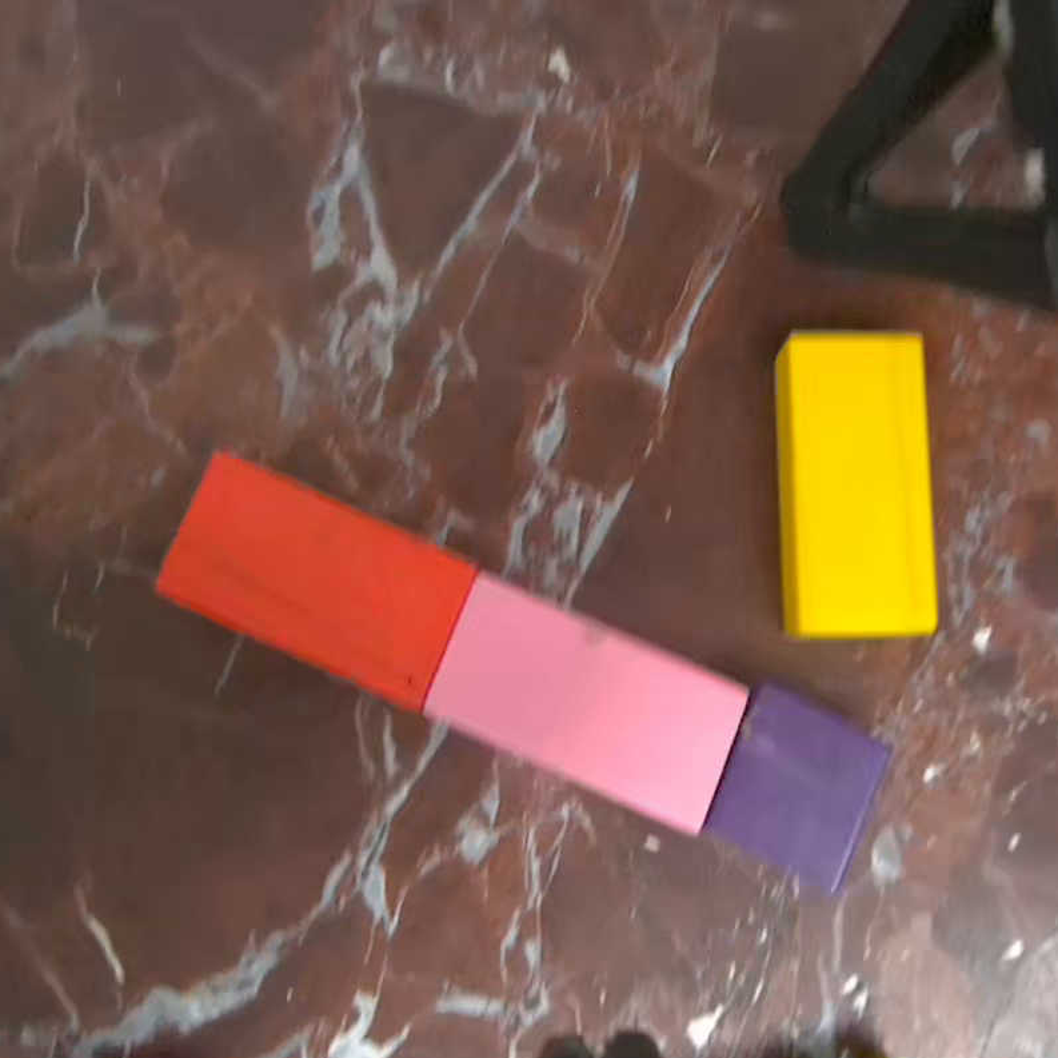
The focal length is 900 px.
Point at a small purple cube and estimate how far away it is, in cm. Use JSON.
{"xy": [798, 787], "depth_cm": 18.0}
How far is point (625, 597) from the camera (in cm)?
19.8
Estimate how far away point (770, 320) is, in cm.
20.7
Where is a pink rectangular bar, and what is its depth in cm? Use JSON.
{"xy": [586, 727], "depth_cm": 18.0}
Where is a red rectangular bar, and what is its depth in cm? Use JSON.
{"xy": [319, 581], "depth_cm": 18.2}
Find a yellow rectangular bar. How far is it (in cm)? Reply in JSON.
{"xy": [854, 484], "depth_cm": 18.8}
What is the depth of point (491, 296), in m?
0.206
